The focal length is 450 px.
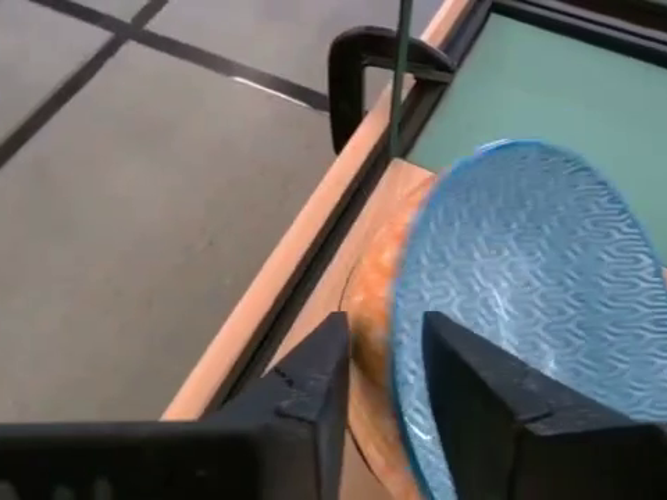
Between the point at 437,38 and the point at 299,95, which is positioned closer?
the point at 437,38

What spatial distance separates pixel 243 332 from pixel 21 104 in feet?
5.67

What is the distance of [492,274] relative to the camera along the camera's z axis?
6.25 inches

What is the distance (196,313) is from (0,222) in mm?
684

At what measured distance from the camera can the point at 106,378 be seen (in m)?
1.08

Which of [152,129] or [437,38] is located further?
[152,129]

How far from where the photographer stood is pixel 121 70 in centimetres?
161.6

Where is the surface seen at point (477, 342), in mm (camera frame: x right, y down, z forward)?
(28, 18, 86)

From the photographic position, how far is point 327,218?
1.016 feet

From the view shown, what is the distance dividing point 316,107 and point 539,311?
1406 mm

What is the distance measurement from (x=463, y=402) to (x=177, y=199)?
1355 mm

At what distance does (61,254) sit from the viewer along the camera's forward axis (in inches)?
49.55

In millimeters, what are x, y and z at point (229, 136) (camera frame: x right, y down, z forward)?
(-328, -360, 1443)

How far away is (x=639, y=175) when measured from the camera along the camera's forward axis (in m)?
0.34

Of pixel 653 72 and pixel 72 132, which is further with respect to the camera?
pixel 72 132

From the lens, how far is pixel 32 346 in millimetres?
1136

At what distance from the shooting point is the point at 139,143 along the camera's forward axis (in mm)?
1446

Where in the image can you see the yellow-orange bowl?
(368,297)
